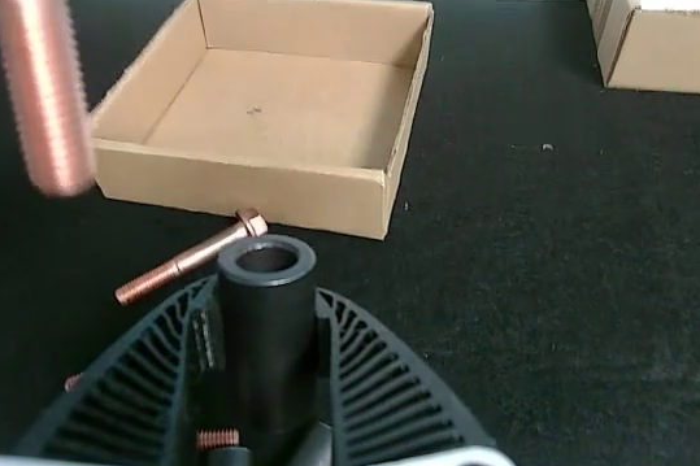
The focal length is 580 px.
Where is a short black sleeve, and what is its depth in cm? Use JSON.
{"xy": [265, 349], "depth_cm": 11.7}
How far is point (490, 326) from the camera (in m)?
0.249
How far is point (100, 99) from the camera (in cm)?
38.3
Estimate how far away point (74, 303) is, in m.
0.275
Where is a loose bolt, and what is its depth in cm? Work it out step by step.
Location: (186, 262)
Edge pixels: (116, 293), (262, 217)
Size in the image = √((262 − 116)² + (293 − 217)²) = 165 px
Physical size ≈ 7.7 cm
Distance = focal length × physical size ÷ size in the image = 580 × 7.7 ÷ 165 = 27.1 cm
